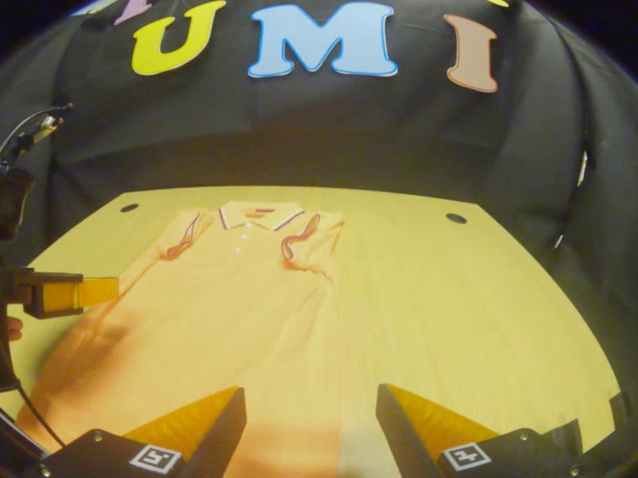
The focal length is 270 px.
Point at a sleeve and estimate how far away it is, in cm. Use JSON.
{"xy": [307, 245], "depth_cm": 40.9}
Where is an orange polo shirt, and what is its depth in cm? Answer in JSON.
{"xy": [221, 321], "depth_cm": 30.4}
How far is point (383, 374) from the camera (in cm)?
25.8
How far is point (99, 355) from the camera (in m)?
0.24
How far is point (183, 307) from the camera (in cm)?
31.9
